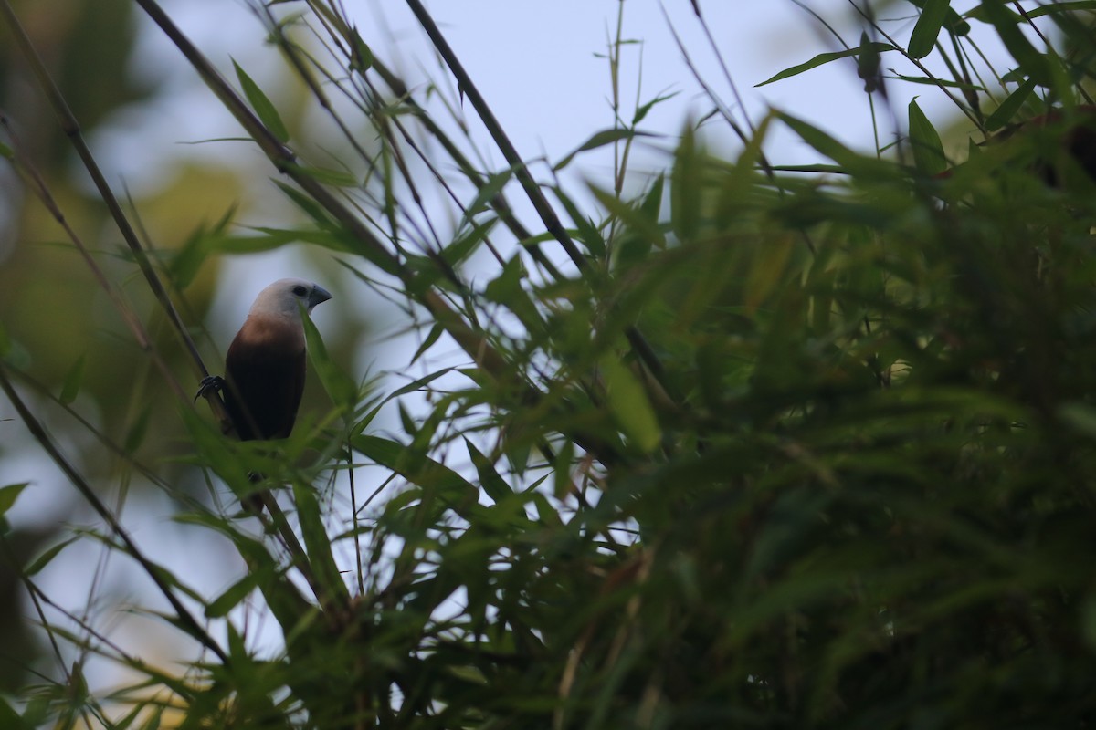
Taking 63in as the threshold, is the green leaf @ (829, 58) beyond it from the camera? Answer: No
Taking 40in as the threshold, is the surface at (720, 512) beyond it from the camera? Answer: No
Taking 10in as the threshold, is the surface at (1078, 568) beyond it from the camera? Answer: Yes
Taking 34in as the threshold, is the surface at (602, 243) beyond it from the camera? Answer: No
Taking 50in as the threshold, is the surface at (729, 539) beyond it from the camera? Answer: No
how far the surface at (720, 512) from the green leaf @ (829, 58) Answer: Around 0.249m
